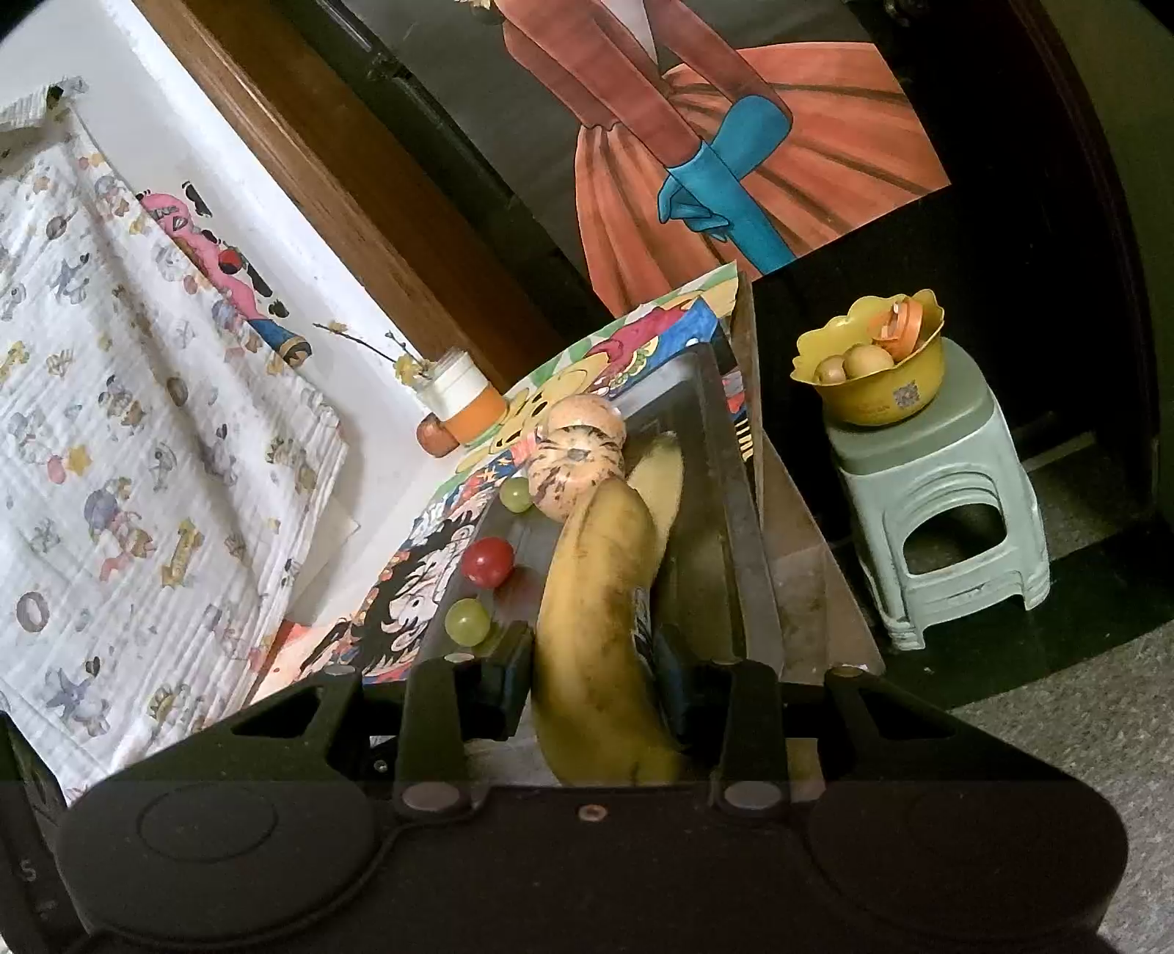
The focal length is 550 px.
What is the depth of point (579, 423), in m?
0.315
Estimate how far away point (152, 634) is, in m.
0.369
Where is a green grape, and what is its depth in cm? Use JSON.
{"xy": [467, 621], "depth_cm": 27.7}
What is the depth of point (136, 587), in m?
0.368
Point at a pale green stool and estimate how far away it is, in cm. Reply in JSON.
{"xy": [935, 461], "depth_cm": 56.5}
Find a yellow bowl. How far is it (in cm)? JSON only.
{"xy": [890, 395], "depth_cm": 55.3}
